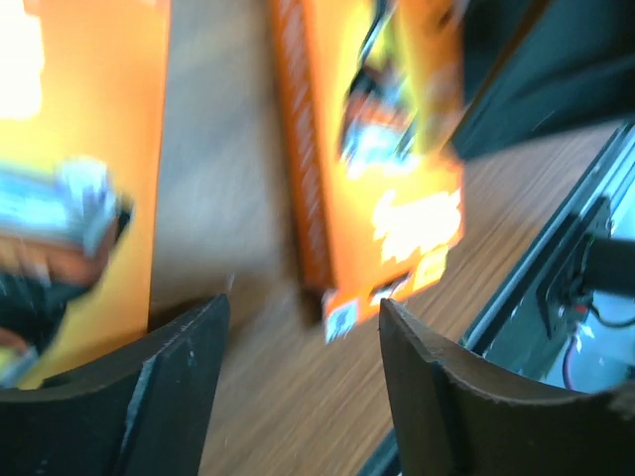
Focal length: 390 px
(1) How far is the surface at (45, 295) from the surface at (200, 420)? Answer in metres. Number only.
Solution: 0.055
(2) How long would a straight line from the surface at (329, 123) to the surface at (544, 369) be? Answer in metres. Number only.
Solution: 0.392
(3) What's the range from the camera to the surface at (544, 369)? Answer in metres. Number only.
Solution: 0.410
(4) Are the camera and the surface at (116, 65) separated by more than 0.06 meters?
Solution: yep
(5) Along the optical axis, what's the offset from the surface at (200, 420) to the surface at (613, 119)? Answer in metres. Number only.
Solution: 0.041
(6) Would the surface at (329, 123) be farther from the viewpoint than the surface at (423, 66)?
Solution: nope
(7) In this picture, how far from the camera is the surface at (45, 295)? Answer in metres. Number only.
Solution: 0.099
